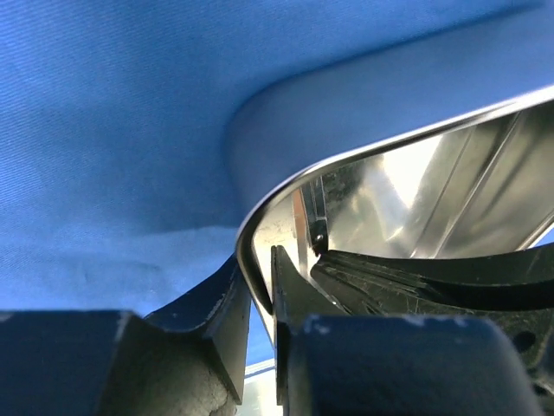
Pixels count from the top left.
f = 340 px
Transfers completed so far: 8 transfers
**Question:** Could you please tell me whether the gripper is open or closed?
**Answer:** Nearly closed, on the rim

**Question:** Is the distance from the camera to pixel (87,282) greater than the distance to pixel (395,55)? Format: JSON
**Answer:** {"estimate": true}

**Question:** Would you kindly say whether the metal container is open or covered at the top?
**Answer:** Open at the top

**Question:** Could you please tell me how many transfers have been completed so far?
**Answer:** 8 transfers

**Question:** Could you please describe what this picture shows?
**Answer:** Dark gripper jaws are at the rim of a shiny metal tray resting on blue fabric, with a dark object partly inside the tray.

